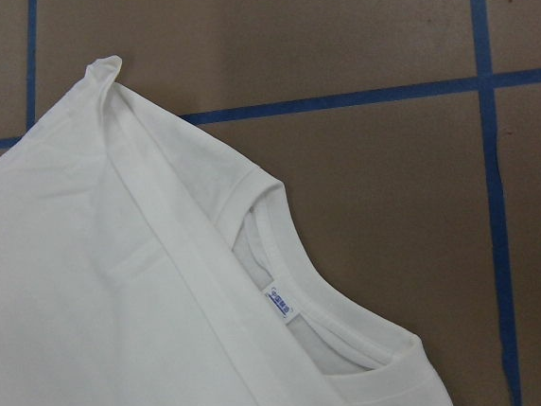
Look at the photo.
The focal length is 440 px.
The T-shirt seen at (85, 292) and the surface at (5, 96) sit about 21.6 centimeters from each other.
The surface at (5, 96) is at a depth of 42.0 centimeters.
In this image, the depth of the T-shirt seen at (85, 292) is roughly 35.8 centimeters.
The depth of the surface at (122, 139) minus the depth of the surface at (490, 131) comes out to 5.7 centimeters.
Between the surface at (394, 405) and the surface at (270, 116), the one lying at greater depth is the surface at (270, 116).
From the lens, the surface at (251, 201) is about 33.4 centimeters away.
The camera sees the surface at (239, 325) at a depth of 32.1 centimeters.
